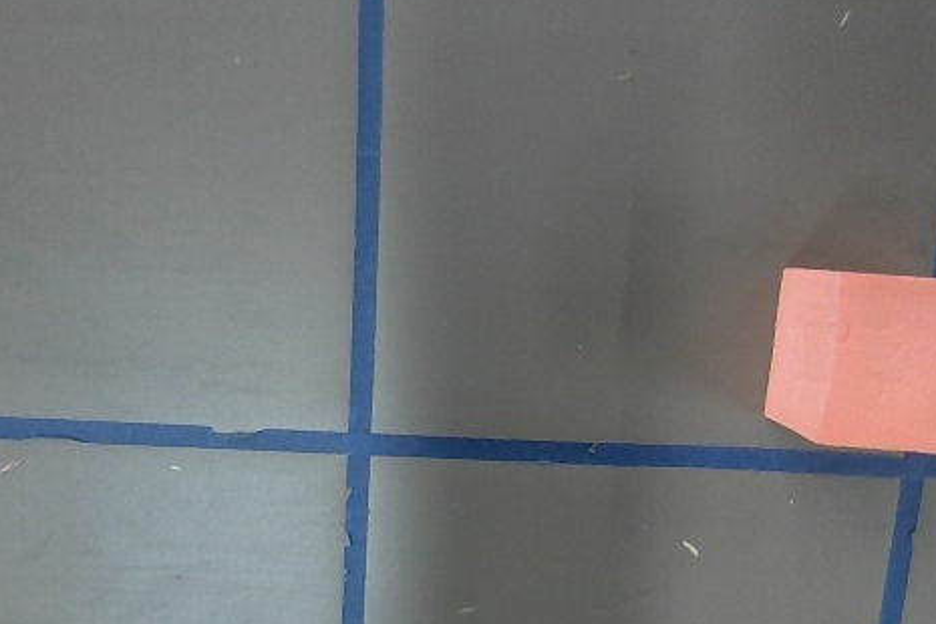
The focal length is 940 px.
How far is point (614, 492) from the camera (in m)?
0.407
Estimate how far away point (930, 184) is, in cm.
38.0
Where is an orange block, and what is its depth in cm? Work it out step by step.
Pixel: (880, 363)
Edges: (877, 447), (889, 276)
Size in pixels = √((889 − 877)² + (447 − 276)²) = 171 px
Physical size ≈ 6.1 cm
Distance = focal length × physical size ÷ size in pixels = 940 × 6.1 ÷ 171 = 33.5 cm
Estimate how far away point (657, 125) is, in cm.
37.6
